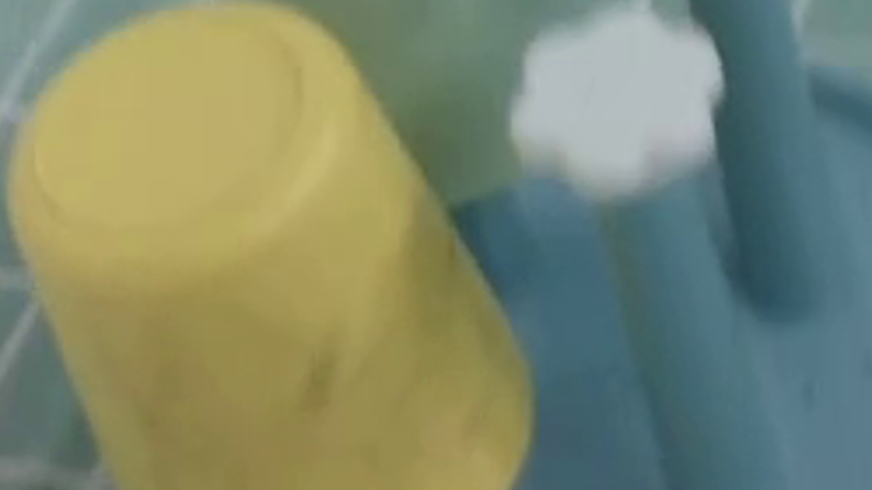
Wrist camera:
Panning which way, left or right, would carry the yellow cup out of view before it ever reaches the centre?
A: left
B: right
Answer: B
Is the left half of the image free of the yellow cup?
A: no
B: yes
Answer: A
